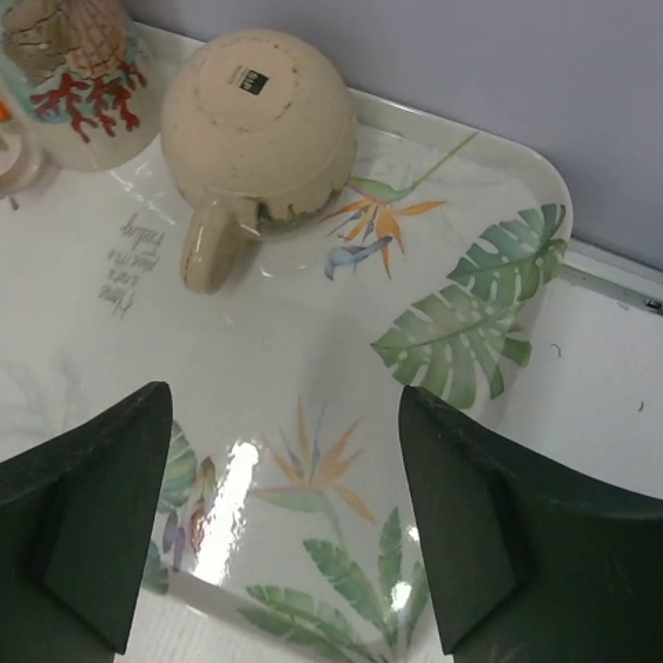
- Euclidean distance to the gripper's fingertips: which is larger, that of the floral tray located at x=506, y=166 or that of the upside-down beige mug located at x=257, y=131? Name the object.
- the floral tray
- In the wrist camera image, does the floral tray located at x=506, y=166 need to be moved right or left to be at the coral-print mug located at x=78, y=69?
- left
